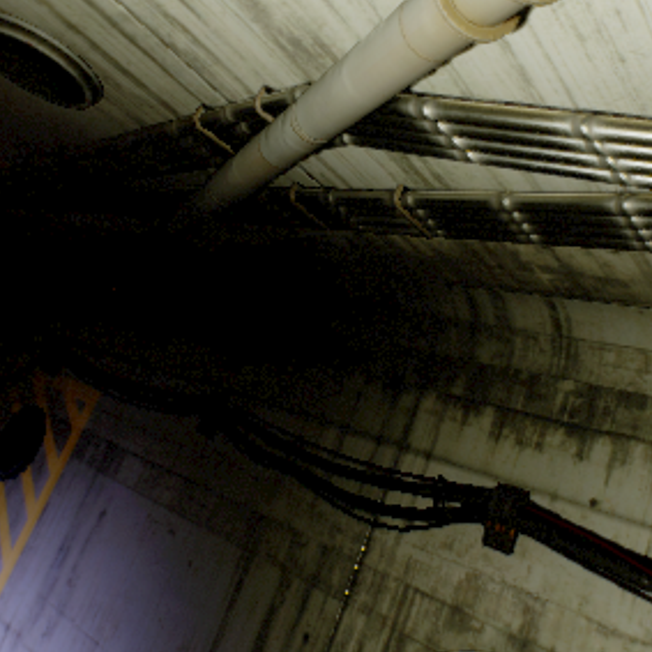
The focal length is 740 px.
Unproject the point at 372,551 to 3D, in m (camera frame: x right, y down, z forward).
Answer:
(0.32, 1.52, 5.29)

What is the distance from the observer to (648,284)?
4038mm

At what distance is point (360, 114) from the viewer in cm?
297

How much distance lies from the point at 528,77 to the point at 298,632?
4158 mm

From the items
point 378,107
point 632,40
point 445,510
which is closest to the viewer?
point 632,40

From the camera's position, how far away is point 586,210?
10.8 feet

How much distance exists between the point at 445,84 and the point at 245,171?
4.69 ft

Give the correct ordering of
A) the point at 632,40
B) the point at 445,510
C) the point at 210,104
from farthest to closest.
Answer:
the point at 445,510 → the point at 210,104 → the point at 632,40

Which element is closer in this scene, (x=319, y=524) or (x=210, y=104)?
(x=210, y=104)

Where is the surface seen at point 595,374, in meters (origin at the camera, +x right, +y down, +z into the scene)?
(1.74, 0.28, 4.79)

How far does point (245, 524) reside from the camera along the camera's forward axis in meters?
6.09

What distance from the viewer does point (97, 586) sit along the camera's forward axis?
6.83 meters

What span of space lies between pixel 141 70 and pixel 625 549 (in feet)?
12.4

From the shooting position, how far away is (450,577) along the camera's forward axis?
16.0ft

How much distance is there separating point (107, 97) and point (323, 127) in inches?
78.8

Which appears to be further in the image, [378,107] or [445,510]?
[445,510]

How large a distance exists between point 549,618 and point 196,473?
3.32 meters

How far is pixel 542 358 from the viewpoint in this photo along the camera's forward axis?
5.05 metres

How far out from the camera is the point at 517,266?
4.51m

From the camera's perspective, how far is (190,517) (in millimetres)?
6489

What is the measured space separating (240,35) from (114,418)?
5.33 meters

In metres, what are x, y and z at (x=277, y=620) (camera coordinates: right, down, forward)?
(-0.34, 2.07, 5.53)
